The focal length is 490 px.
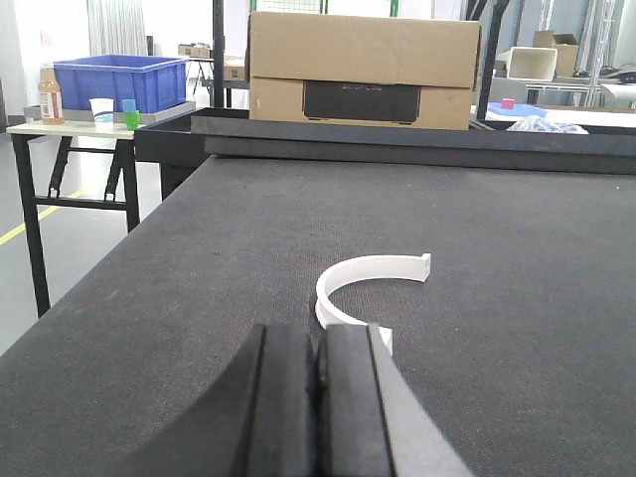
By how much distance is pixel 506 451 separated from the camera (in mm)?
307

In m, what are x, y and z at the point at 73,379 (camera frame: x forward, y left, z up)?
(0.362, 0.171, -0.120)

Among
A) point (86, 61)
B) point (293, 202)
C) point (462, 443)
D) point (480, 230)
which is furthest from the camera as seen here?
point (86, 61)

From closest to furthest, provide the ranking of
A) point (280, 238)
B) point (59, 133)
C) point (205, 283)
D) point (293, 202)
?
point (205, 283), point (280, 238), point (293, 202), point (59, 133)

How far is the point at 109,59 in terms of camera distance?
1931 mm

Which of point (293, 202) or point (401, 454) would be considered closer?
point (401, 454)

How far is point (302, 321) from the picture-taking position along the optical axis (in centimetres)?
44.4

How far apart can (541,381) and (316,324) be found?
0.183 metres

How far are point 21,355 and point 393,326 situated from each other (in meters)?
0.307

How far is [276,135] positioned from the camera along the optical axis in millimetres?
1043

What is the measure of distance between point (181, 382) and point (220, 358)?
37 millimetres

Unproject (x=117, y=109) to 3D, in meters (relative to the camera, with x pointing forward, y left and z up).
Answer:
(1.639, 0.629, 0.352)

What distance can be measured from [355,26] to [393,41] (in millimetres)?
83

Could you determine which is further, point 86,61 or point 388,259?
point 86,61

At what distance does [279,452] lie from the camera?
73 millimetres

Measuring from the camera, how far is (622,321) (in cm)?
46.5

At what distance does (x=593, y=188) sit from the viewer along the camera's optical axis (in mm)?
928

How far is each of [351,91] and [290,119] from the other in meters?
0.141

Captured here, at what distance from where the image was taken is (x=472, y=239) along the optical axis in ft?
2.143

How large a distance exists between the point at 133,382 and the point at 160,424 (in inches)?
2.07

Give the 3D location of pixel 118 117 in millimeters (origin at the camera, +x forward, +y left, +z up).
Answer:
(1591, 607, 316)

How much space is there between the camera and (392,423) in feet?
0.259

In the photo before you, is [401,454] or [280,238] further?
[280,238]
